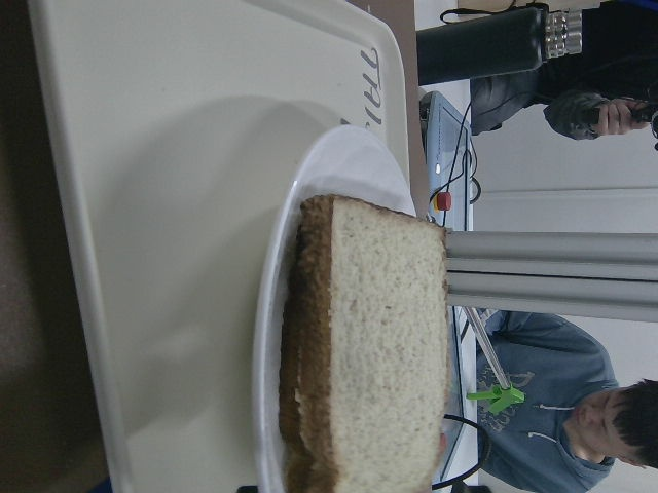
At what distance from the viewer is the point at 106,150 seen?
0.148 m

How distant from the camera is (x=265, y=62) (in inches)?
8.61

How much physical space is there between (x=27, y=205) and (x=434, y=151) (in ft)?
2.152

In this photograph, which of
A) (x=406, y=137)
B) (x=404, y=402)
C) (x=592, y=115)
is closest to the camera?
(x=404, y=402)

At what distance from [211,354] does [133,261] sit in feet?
0.178

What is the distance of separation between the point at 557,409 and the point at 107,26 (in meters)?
1.416

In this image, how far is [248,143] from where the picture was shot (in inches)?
8.26

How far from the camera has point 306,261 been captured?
0.171m

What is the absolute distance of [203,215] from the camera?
0.186 meters

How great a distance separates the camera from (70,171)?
0.129 m

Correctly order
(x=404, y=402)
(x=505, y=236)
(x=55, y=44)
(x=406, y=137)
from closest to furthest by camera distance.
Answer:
1. (x=55, y=44)
2. (x=404, y=402)
3. (x=406, y=137)
4. (x=505, y=236)

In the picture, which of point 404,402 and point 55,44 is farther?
point 404,402

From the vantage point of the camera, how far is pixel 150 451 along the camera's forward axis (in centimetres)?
16.7

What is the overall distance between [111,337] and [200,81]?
10.0cm

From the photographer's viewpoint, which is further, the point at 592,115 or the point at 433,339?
the point at 592,115

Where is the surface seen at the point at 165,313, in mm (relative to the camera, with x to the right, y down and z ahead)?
(-59, 23, 171)

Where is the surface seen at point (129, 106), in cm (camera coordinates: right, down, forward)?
(-6.5, -4.6, 15.5)

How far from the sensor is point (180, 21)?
173 millimetres

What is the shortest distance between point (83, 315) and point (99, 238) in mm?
24

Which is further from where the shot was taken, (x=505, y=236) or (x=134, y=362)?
(x=505, y=236)

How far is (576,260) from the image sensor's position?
0.359 meters

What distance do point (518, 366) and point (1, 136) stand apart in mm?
1437

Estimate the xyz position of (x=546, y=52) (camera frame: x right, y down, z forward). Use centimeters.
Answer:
(25.8, -23.4, 56.7)
